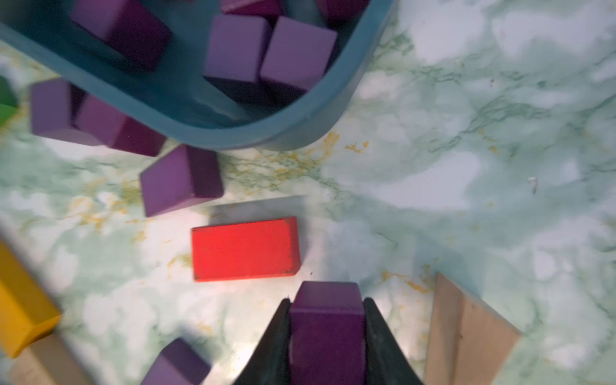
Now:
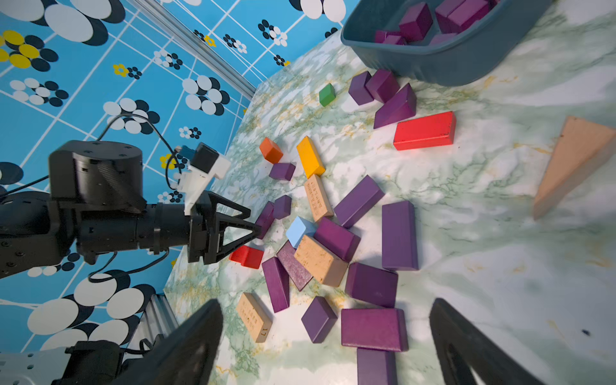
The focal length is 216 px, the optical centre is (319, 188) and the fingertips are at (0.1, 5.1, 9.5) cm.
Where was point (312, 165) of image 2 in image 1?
[15, 327]
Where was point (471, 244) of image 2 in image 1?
out of view
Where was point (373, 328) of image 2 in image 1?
out of view
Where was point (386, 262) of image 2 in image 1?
out of view
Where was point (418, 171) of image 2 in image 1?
[258, 319]
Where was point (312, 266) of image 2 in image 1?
out of view
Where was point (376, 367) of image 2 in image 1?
out of view
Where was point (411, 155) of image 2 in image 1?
[239, 286]
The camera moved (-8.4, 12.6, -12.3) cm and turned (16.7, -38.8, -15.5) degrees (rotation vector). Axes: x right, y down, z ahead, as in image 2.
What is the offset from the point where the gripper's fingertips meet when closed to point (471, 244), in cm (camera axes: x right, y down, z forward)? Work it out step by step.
Same point in image 1: out of view, so can't triangulate
Depth ≈ 17.5 cm
Right of the camera ≈ 12.3 cm
Down from the camera ≈ 4.2 cm
Offset = (right, down, depth) - fingertips = (12.3, 4.2, 17.5) - (0.1, 5.1, 9.5) = (12.2, -0.9, 8.0) cm
Between the fingers? no
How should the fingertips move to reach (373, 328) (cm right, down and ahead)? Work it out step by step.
Same point in image 1: out of view, so can't triangulate
Depth ≈ 18.3 cm
Right of the camera ≈ 4.6 cm
Down from the camera ≈ 11.1 cm
Offset = (right, down, depth) - fingertips = (4.6, 11.1, 18.3) - (0.1, 5.1, 9.5) = (4.5, 6.0, 8.8) cm
Between the fingers? no
